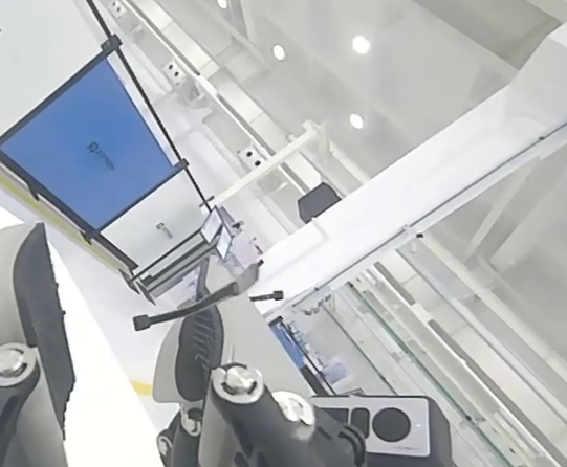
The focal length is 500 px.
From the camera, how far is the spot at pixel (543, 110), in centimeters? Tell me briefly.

From where the picture was taken, the spot at pixel (543, 110) is about 324.5 centimeters away.

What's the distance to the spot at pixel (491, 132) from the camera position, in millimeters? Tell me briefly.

The spot at pixel (491, 132) has a depth from the camera of 3391 millimeters.

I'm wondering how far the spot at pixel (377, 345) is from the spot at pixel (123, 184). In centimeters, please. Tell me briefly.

Going straight from the spot at pixel (123, 184) to the spot at pixel (377, 345) covers 403.9 centimeters.

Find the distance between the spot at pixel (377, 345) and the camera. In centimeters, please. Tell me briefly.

The distance from the camera to the spot at pixel (377, 345) is 639.7 centimeters.

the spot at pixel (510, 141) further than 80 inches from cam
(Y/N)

Y.

